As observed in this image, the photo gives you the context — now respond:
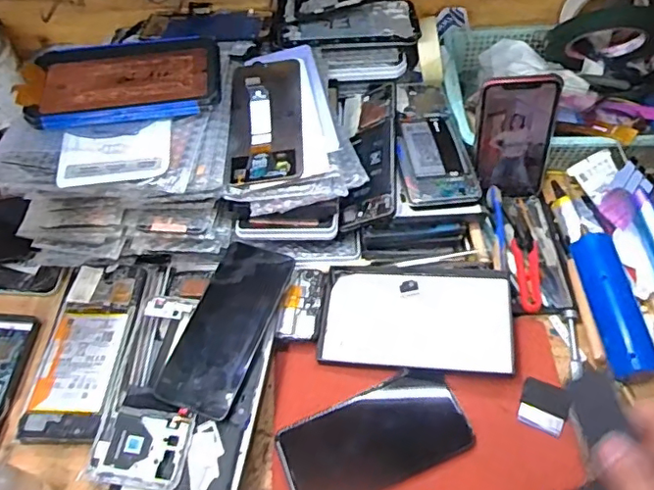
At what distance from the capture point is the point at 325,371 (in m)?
0.517

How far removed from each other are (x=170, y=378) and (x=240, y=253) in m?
0.149

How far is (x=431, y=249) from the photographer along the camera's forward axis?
580 millimetres

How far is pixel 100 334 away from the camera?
1.719ft

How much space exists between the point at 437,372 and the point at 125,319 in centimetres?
29.2

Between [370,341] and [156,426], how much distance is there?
195 millimetres

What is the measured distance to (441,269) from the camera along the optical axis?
558mm

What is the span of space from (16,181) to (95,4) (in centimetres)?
27.3

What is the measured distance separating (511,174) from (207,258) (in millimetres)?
330

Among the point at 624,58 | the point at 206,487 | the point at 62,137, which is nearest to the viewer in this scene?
the point at 206,487

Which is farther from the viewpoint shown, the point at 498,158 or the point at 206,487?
the point at 498,158

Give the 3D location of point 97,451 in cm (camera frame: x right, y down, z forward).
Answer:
(-17.8, 15.9, 45.1)

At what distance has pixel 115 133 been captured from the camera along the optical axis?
50.1 centimetres

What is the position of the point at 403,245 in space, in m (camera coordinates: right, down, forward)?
(0.080, -0.001, 0.575)

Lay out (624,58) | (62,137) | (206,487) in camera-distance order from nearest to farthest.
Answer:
(206,487) < (62,137) < (624,58)

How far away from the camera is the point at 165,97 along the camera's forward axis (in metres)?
0.506

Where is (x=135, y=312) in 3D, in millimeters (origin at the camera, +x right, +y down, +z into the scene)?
(-179, 62, 533)

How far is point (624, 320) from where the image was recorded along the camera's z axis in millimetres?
481

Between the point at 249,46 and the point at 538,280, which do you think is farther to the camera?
the point at 249,46

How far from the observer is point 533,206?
1.988 feet

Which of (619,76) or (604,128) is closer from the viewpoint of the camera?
(604,128)

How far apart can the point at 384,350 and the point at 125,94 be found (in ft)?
1.103

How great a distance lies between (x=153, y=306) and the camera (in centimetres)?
52.8
